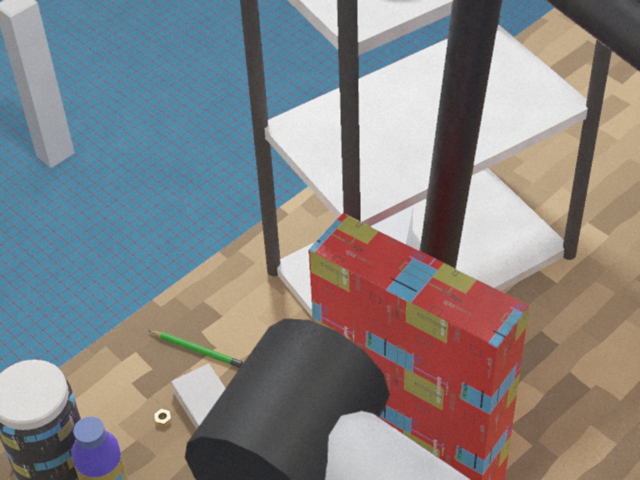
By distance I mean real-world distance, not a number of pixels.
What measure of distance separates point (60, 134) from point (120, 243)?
1.036 ft

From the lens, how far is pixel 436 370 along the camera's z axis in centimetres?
118.5

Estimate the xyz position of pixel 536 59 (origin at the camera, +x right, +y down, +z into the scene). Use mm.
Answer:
(242, -202, 1436)

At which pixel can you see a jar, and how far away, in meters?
[38,421], 1.267 meters

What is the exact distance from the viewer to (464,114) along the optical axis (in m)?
1.11

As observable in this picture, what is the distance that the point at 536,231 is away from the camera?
1.57 meters

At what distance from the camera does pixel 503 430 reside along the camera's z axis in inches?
49.26

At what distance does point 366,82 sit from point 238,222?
56.53 inches

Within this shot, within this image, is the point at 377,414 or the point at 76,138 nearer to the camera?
the point at 377,414

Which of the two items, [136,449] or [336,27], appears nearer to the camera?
[336,27]

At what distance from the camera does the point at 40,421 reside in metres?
1.27

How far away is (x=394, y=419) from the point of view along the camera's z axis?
4.240 feet

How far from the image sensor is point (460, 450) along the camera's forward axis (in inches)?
49.33

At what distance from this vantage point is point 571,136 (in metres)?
1.70

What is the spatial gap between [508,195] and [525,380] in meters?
0.27

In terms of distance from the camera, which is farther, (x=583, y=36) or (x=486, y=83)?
(x=583, y=36)

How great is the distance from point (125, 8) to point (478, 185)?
1935 millimetres

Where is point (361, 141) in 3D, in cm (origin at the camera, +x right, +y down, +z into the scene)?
(4.4, -10.4, 135.8)

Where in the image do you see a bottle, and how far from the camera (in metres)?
[96, 452], 1.276 metres
